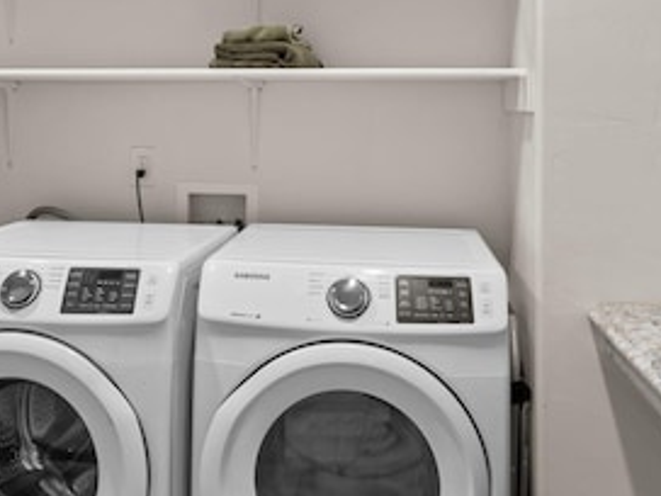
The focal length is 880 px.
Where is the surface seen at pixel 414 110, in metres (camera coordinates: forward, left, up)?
(2.53, -0.24, 0.40)

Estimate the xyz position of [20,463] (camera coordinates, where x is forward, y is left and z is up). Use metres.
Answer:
(1.97, 0.68, -0.47)

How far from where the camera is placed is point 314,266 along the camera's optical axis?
186 centimetres

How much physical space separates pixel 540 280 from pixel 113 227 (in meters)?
1.15

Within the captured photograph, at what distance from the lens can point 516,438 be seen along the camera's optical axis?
218cm

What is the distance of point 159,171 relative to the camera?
2.62 meters

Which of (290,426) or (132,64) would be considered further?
(132,64)

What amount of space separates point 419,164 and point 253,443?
106 cm

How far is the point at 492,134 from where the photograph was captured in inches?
99.8

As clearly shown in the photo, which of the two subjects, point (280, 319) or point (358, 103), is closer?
point (280, 319)

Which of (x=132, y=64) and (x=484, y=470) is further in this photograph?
(x=132, y=64)

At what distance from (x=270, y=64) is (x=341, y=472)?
1026 millimetres

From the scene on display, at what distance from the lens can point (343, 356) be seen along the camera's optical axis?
1.75 meters

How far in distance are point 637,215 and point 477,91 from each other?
0.77 metres

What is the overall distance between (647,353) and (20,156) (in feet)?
6.25

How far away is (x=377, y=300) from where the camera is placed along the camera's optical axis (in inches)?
70.8

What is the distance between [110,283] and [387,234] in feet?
2.65

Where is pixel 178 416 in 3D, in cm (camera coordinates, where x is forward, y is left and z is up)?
(186, 32, -34)

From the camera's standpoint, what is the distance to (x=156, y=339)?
181 cm

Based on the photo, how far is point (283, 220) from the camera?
261cm

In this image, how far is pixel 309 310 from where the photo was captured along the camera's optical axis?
180 cm
